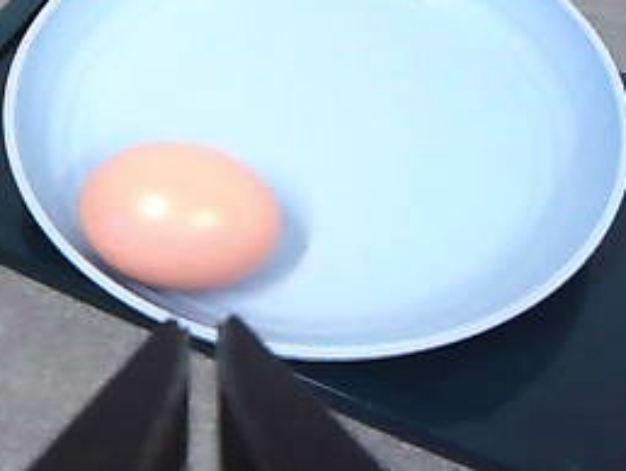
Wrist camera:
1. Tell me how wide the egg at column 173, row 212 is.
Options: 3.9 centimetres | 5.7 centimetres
5.7 centimetres
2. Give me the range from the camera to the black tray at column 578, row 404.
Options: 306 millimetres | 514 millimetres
306 millimetres
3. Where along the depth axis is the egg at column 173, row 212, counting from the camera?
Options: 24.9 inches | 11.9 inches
11.9 inches
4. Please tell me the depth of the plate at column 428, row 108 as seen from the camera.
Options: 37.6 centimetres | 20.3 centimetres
37.6 centimetres
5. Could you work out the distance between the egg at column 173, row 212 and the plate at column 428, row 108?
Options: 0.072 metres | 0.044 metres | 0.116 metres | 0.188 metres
0.116 metres
